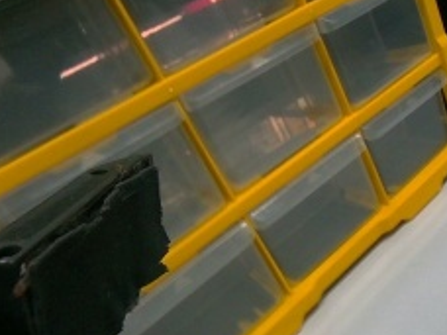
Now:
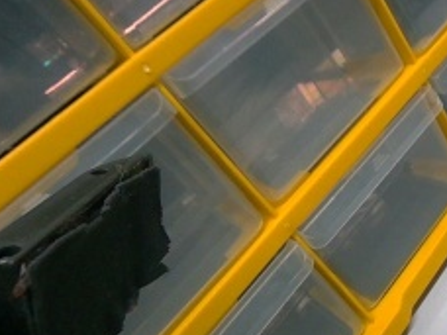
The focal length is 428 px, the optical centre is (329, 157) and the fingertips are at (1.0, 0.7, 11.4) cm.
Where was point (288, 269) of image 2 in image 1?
[236, 238]
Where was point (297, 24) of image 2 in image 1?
[275, 75]
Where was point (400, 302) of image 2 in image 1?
[314, 283]
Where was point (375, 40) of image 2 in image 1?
[326, 95]
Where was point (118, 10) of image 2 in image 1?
[160, 48]
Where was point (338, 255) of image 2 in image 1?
[274, 238]
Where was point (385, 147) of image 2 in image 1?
[319, 169]
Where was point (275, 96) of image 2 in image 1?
[252, 122]
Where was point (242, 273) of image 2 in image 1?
[203, 235]
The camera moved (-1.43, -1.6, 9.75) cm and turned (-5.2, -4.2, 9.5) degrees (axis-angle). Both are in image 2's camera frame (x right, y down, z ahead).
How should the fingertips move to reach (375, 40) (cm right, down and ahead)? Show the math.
Same point in image 1: (326, 95)
Lens distortion: small
Without the rotation = (326, 95) rotated by (5.2, 4.2, -9.5) degrees = (344, 54)
Shift in x = 344 - 375 = -31 px
Pixels from centre = 344 - 329 = 15 px
Depth = (focal length · move right - pixels from centre · move ahead) / shift = (428 · (-1.43) - 15 · 9.75) / (-31) = (-612.04 - 146.25) / (-31) = -758.29 / (-31) = 24.5 cm
Right of the camera = (x - centre x) · depth / focal length = (375 - 329) · 24.5 / 428 = 2.6 cm
Down from the camera = (y - centre y) · depth / focal length = (40 - 157) · 24.5 / 428 = -6.7 cm
Offset = (right, down, depth) - fingertips = (2.6, -6.7, 24.5) - (1.0, 0.7, 11.4) = (1.6, -7.4, 13.1) cm
Is that point where the fingertips would close? no
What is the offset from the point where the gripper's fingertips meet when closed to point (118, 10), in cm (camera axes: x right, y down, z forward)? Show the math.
Same point in image 1: (160, 48)
Lens distortion: small
Without the rotation = (160, 48) rotated by (5.2, 4.2, -9.5) degrees = (173, 36)
Shift in x = 173 - 118 = 55 px
Pixels from centre = 173 - 329 = -156 px
Depth = (focal length · move right - pixels from centre · move ahead) / shift = (428 · (-1.43) - (-156) · 9.75) / 55 = (-612.04 - (-1521)) / 55 = 908.96 / 55 = 16.5 cm
Right of the camera = (x - centre x) · depth / focal length = (118 - 329) · 16.5 / 428 = -8.1 cm
Down from the camera = (y - centre y) · depth / focal length = (10 - 157) · 16.5 / 428 = -5.7 cm
Offset = (right, down, depth) - fingertips = (-8.1, -5.7, 16.5) - (1.0, 0.7, 11.4) = (-9.1, -6.4, 5.1) cm
Is that point where the fingertips would close? no
